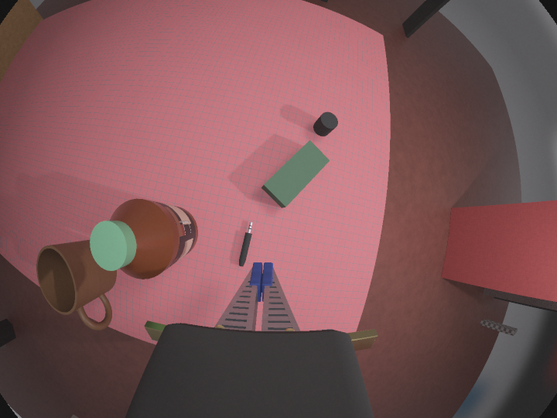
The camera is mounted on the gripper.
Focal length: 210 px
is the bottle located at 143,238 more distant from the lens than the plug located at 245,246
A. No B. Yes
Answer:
A
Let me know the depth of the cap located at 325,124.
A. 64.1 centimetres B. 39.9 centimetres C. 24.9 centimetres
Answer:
C
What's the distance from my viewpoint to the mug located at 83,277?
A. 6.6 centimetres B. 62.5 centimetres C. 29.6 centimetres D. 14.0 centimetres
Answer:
D
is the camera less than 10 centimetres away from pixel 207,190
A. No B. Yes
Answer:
A
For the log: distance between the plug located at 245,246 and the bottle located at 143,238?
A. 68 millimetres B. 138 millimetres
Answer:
B
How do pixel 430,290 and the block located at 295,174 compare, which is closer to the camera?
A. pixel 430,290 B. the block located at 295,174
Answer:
B
